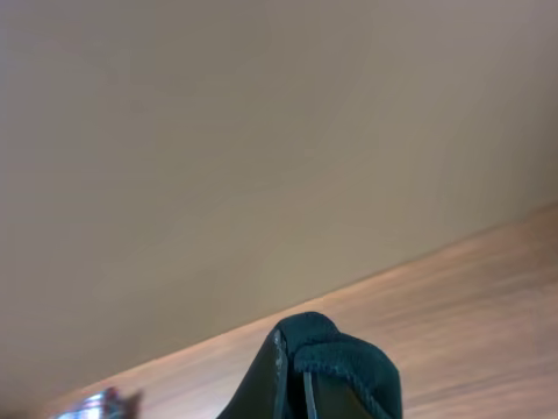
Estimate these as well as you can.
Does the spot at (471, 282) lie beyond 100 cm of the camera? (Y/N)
N.

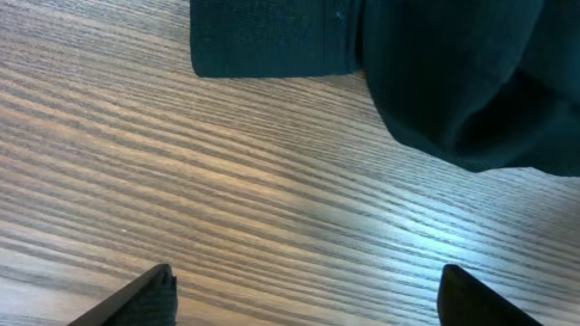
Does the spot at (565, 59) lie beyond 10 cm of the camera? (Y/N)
Y.

